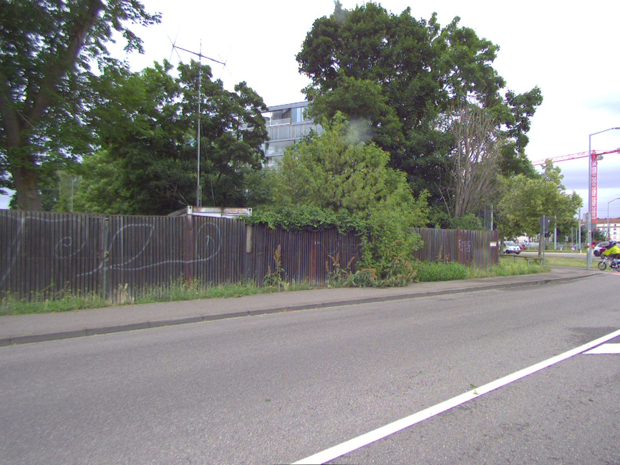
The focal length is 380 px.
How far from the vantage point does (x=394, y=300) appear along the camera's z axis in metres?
9.85

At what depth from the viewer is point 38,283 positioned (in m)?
8.14

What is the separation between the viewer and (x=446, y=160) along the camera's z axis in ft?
61.9

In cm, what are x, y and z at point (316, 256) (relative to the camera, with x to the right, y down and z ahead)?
(23, 77, 1248)

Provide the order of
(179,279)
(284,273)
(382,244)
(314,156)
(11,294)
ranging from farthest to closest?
(314,156)
(382,244)
(284,273)
(179,279)
(11,294)

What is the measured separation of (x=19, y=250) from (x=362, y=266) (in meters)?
9.43

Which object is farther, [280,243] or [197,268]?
[280,243]

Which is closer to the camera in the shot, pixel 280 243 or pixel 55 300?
pixel 55 300

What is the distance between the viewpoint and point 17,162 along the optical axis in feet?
49.8

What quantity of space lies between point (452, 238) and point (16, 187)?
18.2 m

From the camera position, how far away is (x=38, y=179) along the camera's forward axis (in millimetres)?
18757

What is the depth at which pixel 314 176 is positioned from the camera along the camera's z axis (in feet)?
50.3

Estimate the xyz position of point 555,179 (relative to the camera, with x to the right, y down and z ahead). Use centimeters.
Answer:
(2255, -466, 3460)

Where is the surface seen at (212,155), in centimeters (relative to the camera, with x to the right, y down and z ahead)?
(-719, -547, 2839)

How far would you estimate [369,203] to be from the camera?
16342 mm

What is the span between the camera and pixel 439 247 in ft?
53.5

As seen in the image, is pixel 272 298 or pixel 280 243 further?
pixel 280 243

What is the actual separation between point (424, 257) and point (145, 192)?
19.3 metres

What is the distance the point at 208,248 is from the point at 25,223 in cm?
396

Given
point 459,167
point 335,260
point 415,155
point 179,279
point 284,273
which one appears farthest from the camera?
point 415,155

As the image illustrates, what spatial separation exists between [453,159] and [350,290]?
11493 mm

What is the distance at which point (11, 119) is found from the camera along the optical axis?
48.3ft

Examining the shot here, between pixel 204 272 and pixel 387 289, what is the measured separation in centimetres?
524
